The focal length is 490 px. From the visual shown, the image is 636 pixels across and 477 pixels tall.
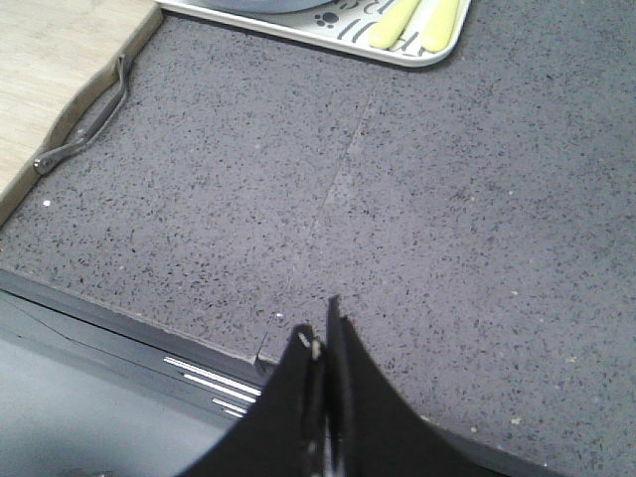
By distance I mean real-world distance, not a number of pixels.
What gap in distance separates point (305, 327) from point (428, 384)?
183 millimetres

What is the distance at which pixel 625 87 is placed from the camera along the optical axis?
365 mm

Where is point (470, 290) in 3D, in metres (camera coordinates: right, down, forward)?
(0.092, 0.038, 0.290)

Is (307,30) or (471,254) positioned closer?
(471,254)

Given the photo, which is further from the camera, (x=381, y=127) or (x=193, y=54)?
(x=193, y=54)

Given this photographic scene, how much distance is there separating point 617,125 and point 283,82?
0.242 m

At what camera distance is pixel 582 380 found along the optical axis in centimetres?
26.3

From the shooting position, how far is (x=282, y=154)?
1.130 ft

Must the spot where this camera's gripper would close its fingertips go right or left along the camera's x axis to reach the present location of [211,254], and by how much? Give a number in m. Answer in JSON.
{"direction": "left", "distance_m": 0.068}

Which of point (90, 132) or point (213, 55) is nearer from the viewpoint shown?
point (90, 132)

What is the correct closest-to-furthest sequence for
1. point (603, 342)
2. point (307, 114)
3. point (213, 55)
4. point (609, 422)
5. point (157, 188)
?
point (609, 422), point (603, 342), point (157, 188), point (307, 114), point (213, 55)

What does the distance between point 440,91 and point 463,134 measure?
0.043 metres

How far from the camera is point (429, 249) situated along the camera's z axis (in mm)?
304

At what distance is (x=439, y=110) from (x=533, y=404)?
0.206 metres

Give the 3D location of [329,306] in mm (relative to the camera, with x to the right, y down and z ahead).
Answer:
(8, 46, 280)

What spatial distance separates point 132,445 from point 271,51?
36.41 inches

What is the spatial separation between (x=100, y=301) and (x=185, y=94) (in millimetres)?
170

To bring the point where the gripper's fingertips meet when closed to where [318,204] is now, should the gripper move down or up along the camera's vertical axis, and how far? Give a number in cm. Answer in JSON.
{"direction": "up", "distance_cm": 4.7}

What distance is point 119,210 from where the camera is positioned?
1.073 ft

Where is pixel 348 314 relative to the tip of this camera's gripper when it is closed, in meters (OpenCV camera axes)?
(0.016, 0.019, 0.169)

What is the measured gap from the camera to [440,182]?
329 millimetres

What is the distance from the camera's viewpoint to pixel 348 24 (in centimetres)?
40.4

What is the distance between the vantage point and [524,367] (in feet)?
0.878

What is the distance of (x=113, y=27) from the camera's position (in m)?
0.394

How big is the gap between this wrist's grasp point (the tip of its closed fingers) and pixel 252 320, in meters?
0.175

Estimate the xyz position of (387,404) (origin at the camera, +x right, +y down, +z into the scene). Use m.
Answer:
(0.011, 0.028, 0.078)

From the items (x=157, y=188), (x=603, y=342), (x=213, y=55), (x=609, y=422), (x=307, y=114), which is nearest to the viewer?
(x=609, y=422)
